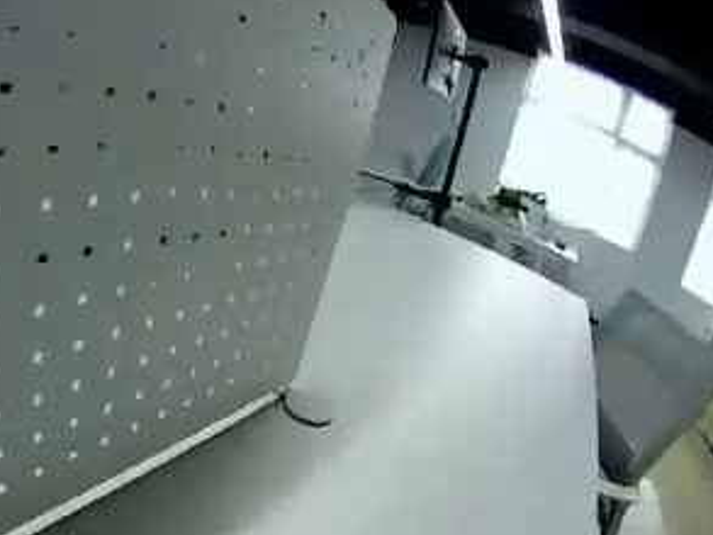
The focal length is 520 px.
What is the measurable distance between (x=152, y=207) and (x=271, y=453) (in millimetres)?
243

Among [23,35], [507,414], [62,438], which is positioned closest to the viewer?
[23,35]

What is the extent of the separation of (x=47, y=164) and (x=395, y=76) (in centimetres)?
507.9

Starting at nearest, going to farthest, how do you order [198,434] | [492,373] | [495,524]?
[198,434], [495,524], [492,373]

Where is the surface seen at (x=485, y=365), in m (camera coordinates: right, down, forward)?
(0.201, 0.139, 0.766)

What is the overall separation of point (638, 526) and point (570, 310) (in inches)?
51.43

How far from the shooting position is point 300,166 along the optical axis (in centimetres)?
36.6

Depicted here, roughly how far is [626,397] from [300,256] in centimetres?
106.0

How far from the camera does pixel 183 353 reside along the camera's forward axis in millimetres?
324

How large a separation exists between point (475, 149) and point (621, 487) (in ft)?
15.399

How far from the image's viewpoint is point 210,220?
0.978ft

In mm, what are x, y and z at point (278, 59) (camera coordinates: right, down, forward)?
(-40, -129, 298)

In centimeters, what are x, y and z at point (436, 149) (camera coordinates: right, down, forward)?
(33.8, -48.2, 204.8)

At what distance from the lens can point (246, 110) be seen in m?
0.291

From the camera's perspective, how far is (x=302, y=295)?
44.8cm

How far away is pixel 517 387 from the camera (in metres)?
0.733

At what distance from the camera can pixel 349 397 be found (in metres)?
0.532

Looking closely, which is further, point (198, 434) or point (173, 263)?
point (198, 434)

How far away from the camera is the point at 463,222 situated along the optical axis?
10.990ft

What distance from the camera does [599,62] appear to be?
188.51 inches

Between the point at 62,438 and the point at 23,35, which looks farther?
the point at 62,438

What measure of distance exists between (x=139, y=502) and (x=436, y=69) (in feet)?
6.371

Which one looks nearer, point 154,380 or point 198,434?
point 154,380
